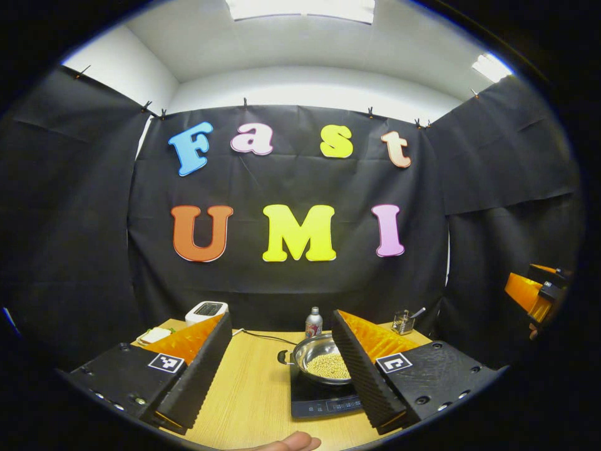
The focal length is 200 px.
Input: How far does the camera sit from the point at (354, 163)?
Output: 39 inches
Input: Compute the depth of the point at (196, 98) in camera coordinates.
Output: 44 inches
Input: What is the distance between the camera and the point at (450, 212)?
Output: 36 inches
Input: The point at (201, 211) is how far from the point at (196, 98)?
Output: 46 inches
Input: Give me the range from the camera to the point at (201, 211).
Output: 34 inches
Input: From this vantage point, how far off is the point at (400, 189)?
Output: 38 inches
